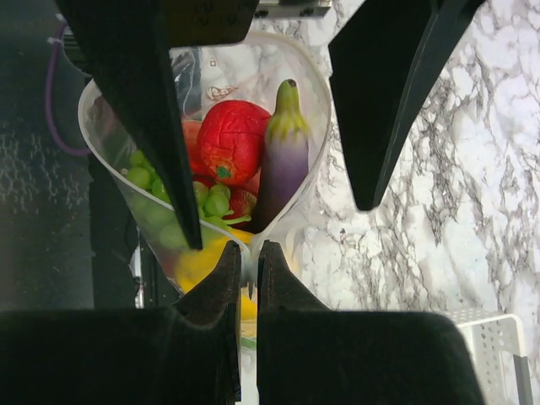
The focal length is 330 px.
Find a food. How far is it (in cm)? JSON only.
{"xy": [283, 166], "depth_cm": 24.7}
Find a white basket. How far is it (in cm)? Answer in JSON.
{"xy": [492, 333], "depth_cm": 51.9}
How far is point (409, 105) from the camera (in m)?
0.112
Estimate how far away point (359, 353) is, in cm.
3.0
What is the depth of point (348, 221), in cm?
52.3
